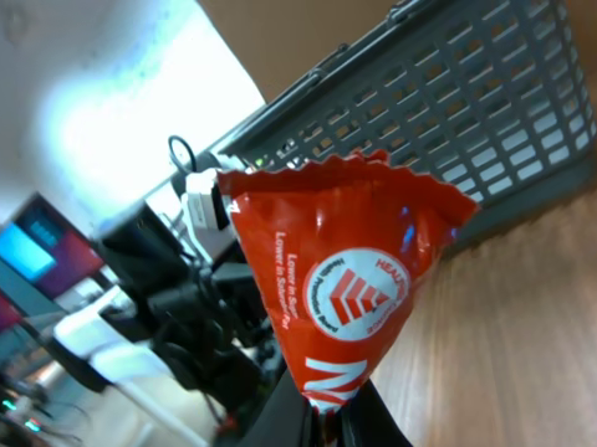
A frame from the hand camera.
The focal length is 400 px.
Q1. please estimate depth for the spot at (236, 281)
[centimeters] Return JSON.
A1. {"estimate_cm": 30.2}

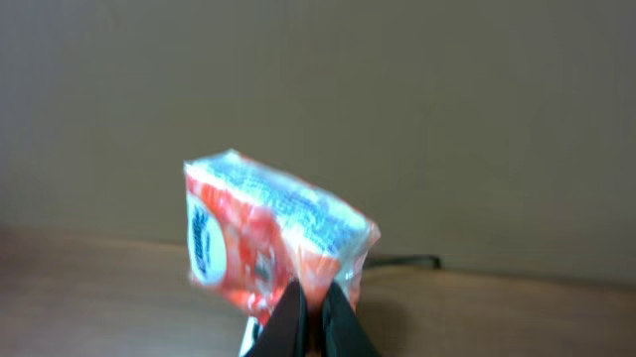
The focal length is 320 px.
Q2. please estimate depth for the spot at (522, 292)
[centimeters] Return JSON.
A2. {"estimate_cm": 32.7}

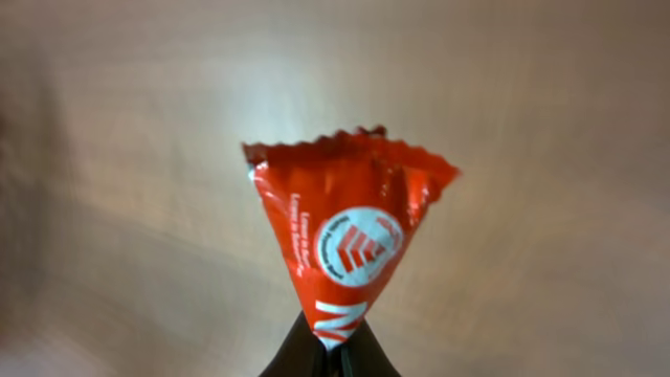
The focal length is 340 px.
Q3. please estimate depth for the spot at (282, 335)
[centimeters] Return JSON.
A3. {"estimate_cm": 22.7}

